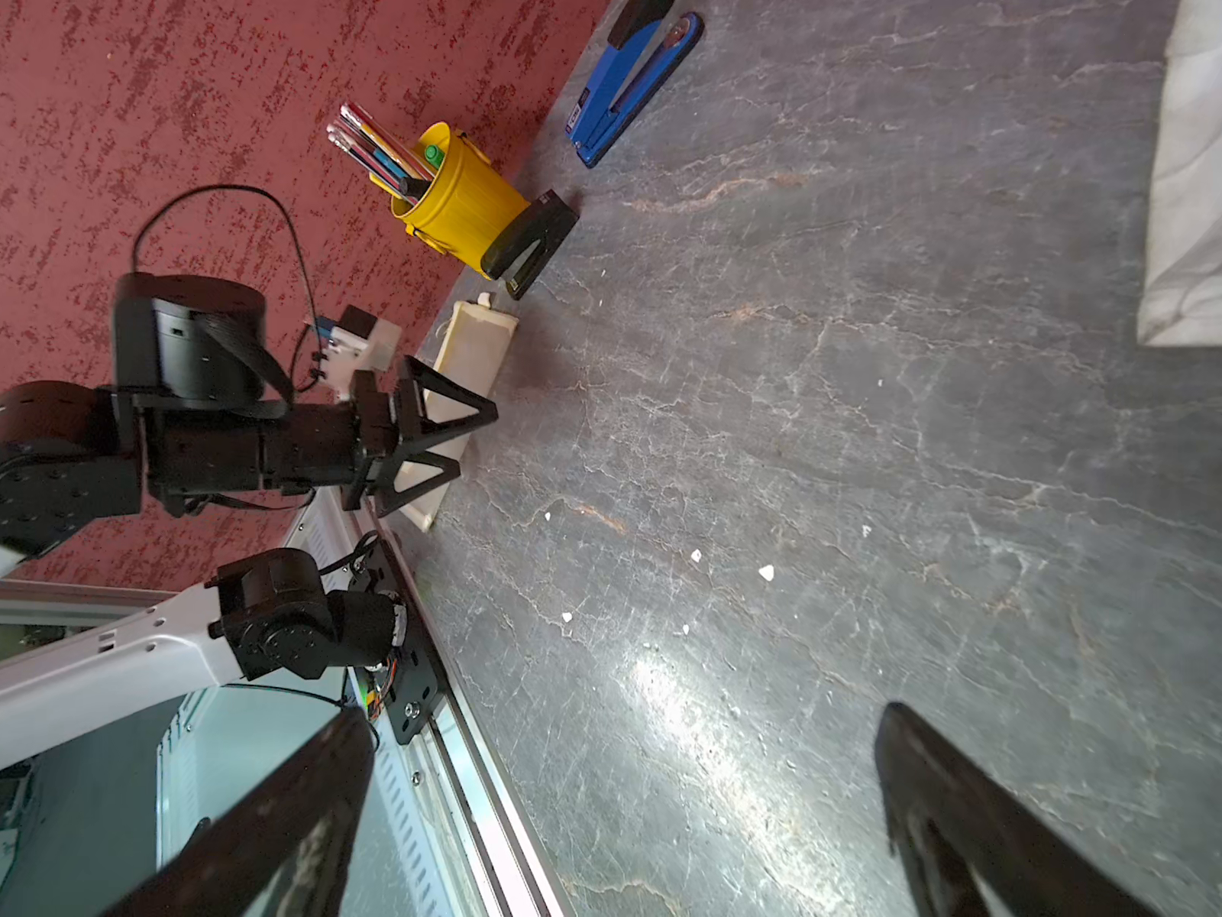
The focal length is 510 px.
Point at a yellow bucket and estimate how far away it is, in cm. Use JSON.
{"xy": [466, 208], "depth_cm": 49.3}
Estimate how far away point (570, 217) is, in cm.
50.8
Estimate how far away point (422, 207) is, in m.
0.477
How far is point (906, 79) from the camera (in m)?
0.335
